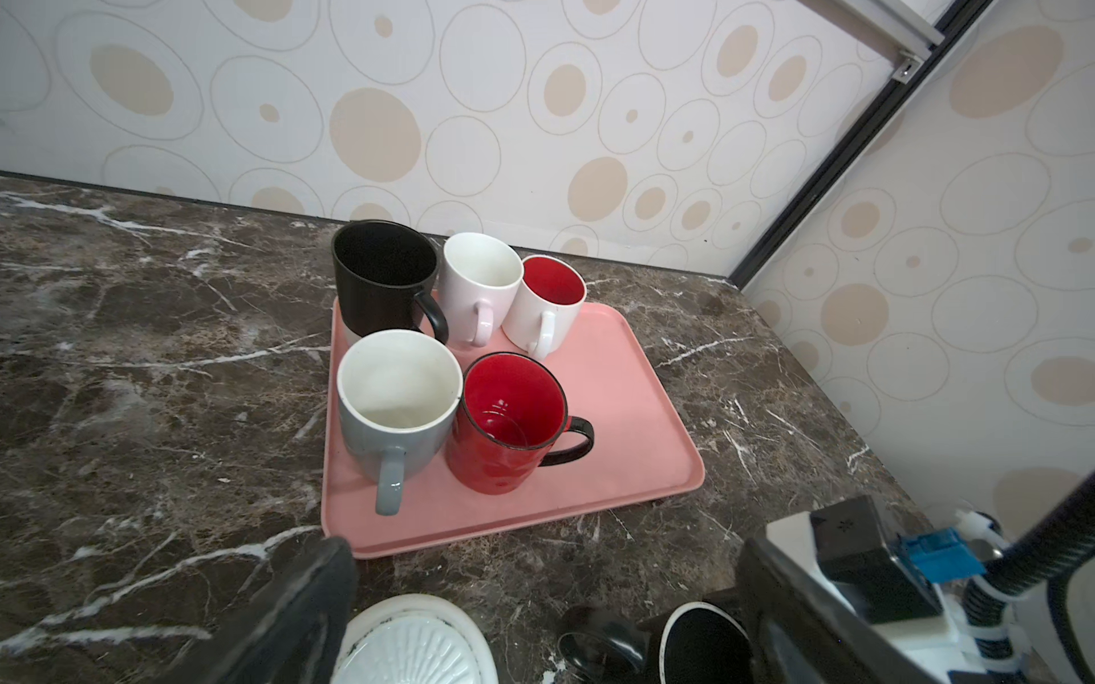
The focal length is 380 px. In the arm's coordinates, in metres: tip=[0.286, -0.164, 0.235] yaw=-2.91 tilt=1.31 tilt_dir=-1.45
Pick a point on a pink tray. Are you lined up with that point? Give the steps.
Pink tray: pixel (644, 461)
Going straight down, the gripper lands at: (439, 664)
Gap right in the image: about 0.204 m
Gap up in the image: about 0.186 m
Image right, in the arm's axes = (cos(yaw), sin(yaw)) = (cos(-2.91), sin(-2.91)) = (-0.973, -0.230)
Image up, in the arm's axes = (-sin(yaw), cos(yaw)) = (0.230, -0.973)
Move = gap right * image right + gap up * image up = 0.204 * (-0.973, -0.230) + 0.186 * (0.230, -0.973) = (-0.156, -0.228) m
Goal = tip + move = (0.286, -0.164) + (-0.156, -0.228) = (0.130, -0.392) m
Length of the move = sqrt((-0.156)^2 + (-0.228)^2) = 0.276 m
Lined up (within 0.02 m)? 0.276 >= 0.02, so no
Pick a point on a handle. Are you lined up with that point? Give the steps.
Handle: pixel (424, 297)
Going straight down, the gripper lands at: (439, 664)
Gap right in the image: about -0.059 m
Gap up in the image: about 0.229 m
Image right, in the arm's axes = (cos(yaw), sin(yaw)) = (cos(-2.91), sin(-2.91)) = (-0.973, -0.230)
Image up, in the arm's axes = (-sin(yaw), cos(yaw)) = (0.230, -0.973)
Move = gap right * image right + gap up * image up = -0.059 * (-0.973, -0.230) + 0.229 * (0.230, -0.973) = (0.110, -0.209) m
Goal = tip + move = (0.286, -0.164) + (0.110, -0.209) = (0.396, -0.373) m
Length of the move = sqrt(0.110^2 + (-0.209)^2) = 0.236 m
Lined up (within 0.02 m)? 0.236 >= 0.02, so no
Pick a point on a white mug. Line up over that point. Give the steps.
White mug: pixel (481, 269)
Going straight down, the gripper lands at: (439, 664)
Gap right in the image: about -0.015 m, after correcting for the viewing angle (in raw pixels, the point is right of the landing spot)
Gap up in the image: about 0.316 m
Image right, in the arm's axes = (cos(yaw), sin(yaw)) = (cos(-2.91), sin(-2.91)) = (-0.973, -0.230)
Image up, in the arm's axes = (-sin(yaw), cos(yaw)) = (0.230, -0.973)
Move = gap right * image right + gap up * image up = -0.015 * (-0.973, -0.230) + 0.316 * (0.230, -0.973) = (0.087, -0.304) m
Goal = tip + move = (0.286, -0.164) + (0.087, -0.304) = (0.373, -0.468) m
Length of the move = sqrt(0.087^2 + (-0.304)^2) = 0.316 m
Lined up before the move (within 0.02 m)? 0.316 >= 0.02, so no
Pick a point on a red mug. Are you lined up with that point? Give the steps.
Red mug: pixel (511, 421)
Going straight down, the gripper lands at: (439, 664)
Gap right in the image: about 0.045 m
Gap up in the image: about 0.185 m
Image right, in the arm's axes = (cos(yaw), sin(yaw)) = (cos(-2.91), sin(-2.91)) = (-0.973, -0.230)
Image up, in the arm's axes = (-sin(yaw), cos(yaw)) = (0.230, -0.973)
Move = gap right * image right + gap up * image up = 0.045 * (-0.973, -0.230) + 0.185 * (0.230, -0.973) = (-0.001, -0.190) m
Goal = tip + move = (0.286, -0.164) + (-0.001, -0.190) = (0.285, -0.354) m
Length of the move = sqrt((-0.001)^2 + (-0.190)^2) = 0.190 m
Lined up (within 0.02 m)? 0.190 >= 0.02, so no
